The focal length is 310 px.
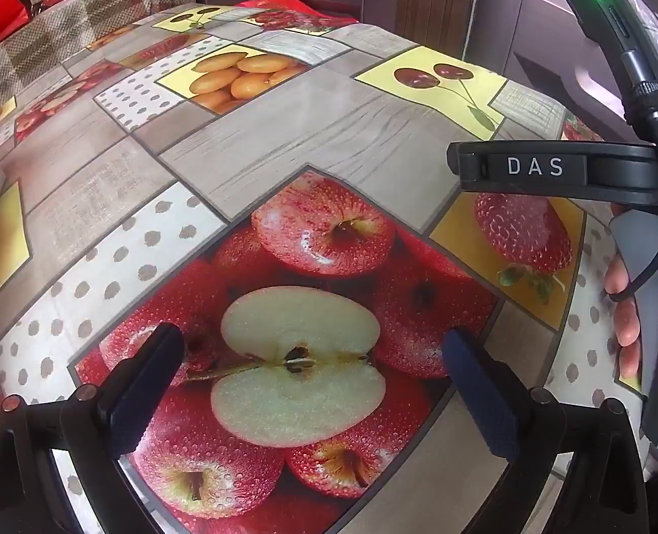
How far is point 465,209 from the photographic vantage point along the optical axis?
0.478 ft

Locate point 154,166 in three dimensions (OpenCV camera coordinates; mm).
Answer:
(-105, -59, 160)

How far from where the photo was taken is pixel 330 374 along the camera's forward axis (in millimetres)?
106

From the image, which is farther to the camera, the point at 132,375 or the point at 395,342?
the point at 395,342

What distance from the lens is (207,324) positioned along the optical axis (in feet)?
0.368

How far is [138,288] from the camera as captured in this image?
0.119 m

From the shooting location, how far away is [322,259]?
12.9 cm

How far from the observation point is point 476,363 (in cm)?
8.4

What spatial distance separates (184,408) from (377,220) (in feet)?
0.368

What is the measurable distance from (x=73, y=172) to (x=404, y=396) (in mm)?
242

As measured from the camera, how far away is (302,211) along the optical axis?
14.1 centimetres

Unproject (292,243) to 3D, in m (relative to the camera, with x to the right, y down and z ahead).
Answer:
(-0.016, -0.010, 0.132)

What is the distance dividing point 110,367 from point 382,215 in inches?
5.38

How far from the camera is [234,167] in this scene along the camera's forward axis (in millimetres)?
158

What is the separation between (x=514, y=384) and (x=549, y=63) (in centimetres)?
53.1

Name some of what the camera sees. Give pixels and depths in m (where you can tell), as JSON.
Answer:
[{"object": "plaid cover", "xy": [113, 9]}, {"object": "fruit-pattern tablecloth", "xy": [265, 156], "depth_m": 0.163}]

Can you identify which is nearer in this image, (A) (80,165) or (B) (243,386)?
(B) (243,386)

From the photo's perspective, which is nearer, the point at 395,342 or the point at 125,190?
the point at 395,342
